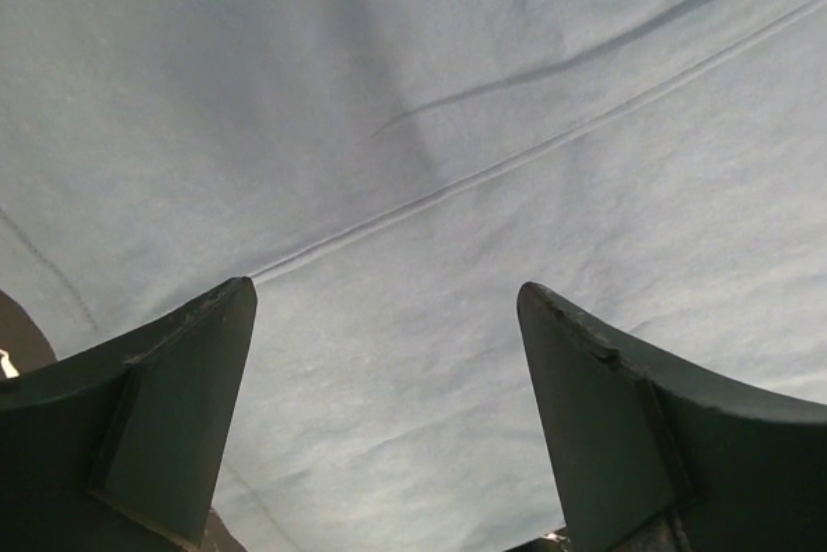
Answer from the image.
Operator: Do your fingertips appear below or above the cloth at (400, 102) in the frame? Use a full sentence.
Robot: In the frame, the fingertips are below the cloth at (400, 102).
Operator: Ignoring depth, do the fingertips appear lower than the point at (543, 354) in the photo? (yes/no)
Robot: No.
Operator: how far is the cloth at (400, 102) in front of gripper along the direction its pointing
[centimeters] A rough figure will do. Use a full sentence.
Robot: Ignoring sideways offset, the cloth at (400, 102) is ahead of the fingertips along the gripper's axis by 7 cm.
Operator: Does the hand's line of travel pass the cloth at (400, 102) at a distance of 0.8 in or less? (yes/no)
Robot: Yes.
